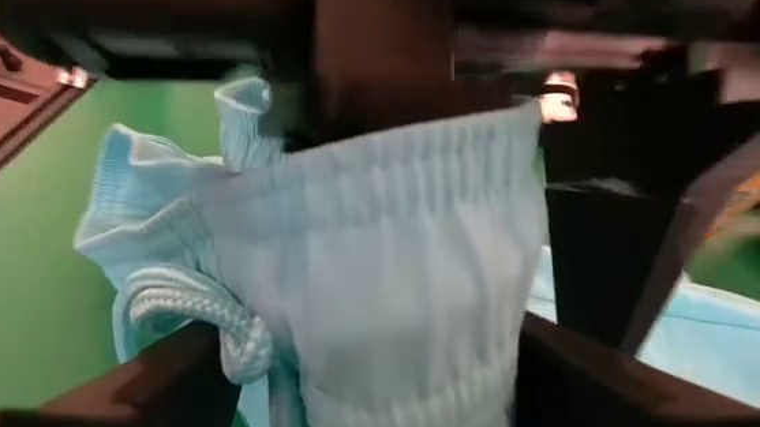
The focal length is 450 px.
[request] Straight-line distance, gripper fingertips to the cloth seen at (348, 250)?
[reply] About 0.048 metres.
